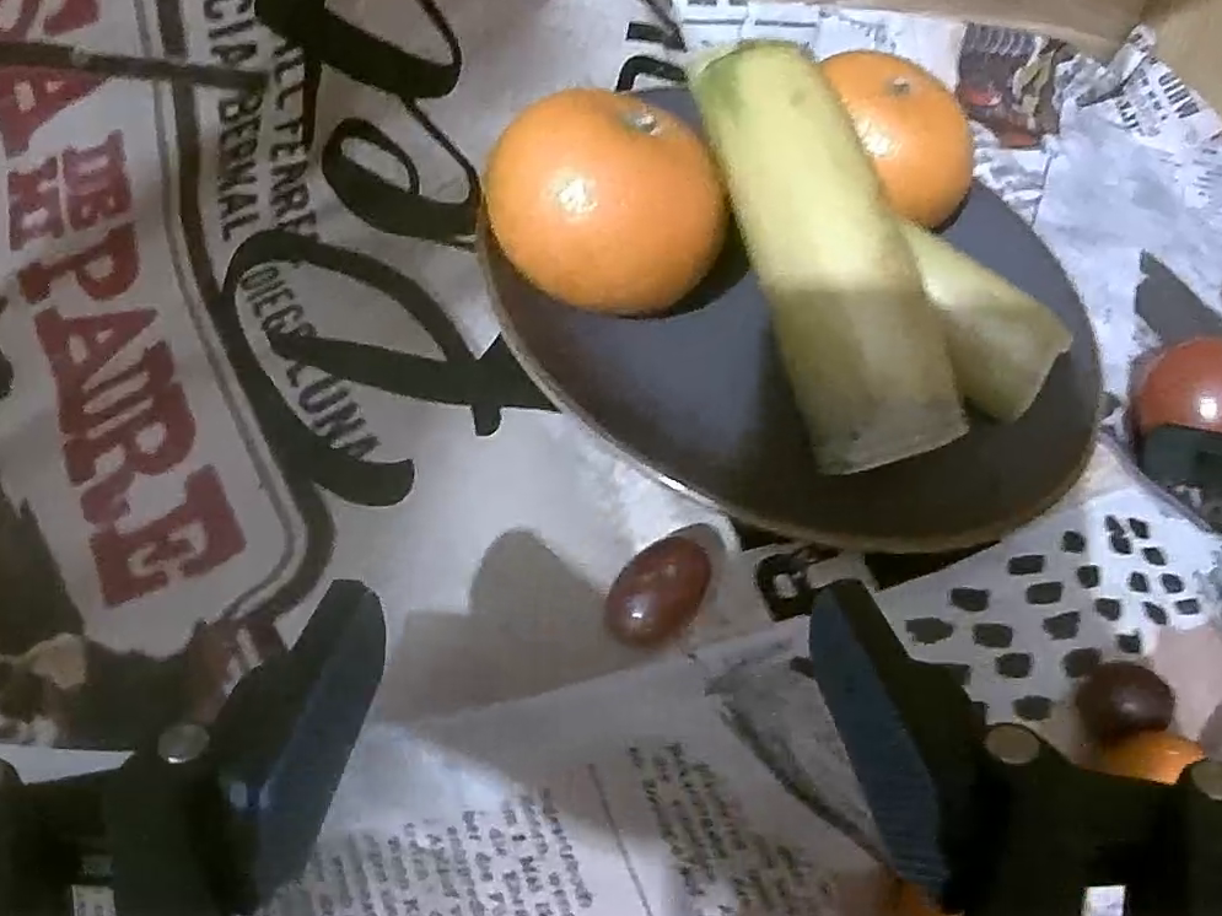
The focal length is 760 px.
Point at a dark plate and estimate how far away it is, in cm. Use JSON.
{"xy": [991, 486], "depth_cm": 17.2}
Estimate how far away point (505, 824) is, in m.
0.13
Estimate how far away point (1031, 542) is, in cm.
17.6
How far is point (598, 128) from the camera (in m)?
0.17
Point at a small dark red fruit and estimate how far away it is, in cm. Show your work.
Position in the image: (656, 583)
Edge pixels: (624, 645), (695, 538)
Apparent size = √((695 - 624)² + (645 - 538)²) = 128 px
Actual size ≈ 2.7 cm
Distance = focal length × actual size / apparent size = 760 × 2.7 / 128 = 16.0 cm
